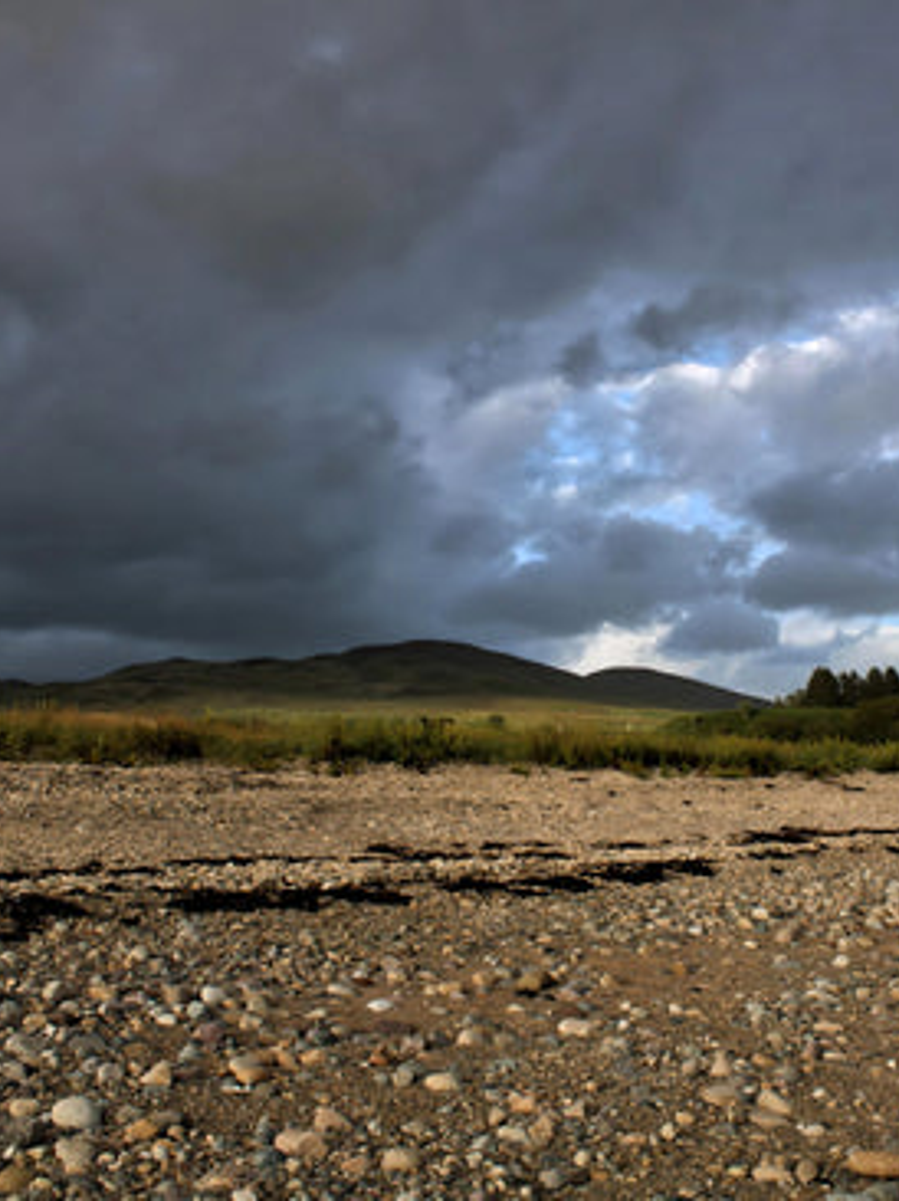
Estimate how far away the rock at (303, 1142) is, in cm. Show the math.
Opposite edges: (273, 1142), (327, 1146)
Physical size ≈ 22.5 cm
Size in the image = √((327 - 273)² + (1146 - 1142)²) = 54 px
Focal length ≈ 1080 px
Distance from the camera = focal length × physical size / size in the image = 1080 × 22.5 / 54 = 450.0 cm
